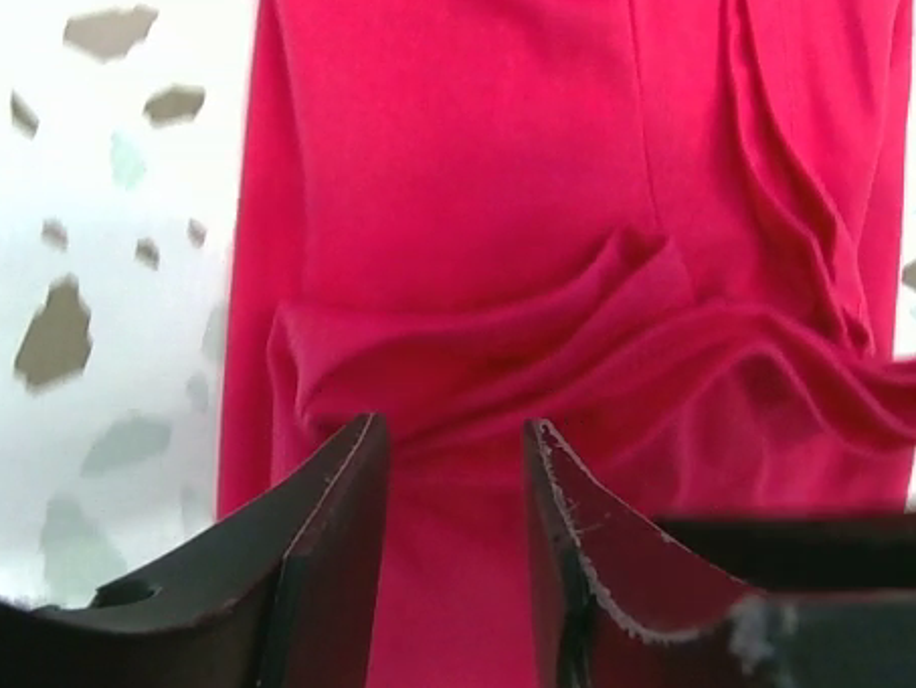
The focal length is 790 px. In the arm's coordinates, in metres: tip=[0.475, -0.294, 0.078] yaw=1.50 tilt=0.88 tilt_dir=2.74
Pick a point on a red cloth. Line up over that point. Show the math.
Red cloth: pixel (575, 158)
Spot straight below the gripper: (408, 408)
Error right in the picture ≈ 0.051 m
Error up in the picture ≈ 0.062 m
Picture right, in the arm's axes = (cos(yaw), sin(yaw)) = (cos(1.50), sin(1.50)) = (0.071, 0.997)
Picture up, in the arm's axes = (-sin(yaw), cos(yaw)) = (-0.997, 0.071)
Move = error right × picture right + error up × picture up = 0.051 × (0.071, 0.997) + 0.062 × (-0.997, 0.071) = (-0.058, 0.055) m
Goal = tip + move = (0.475, -0.294) + (-0.058, 0.055) = (0.417, -0.239) m
Distance to move = √((-0.058)² + 0.055²) = 0.080 m
Lined up to begin with (within 0.02 m)? 0.080 ≥ 0.02, so no
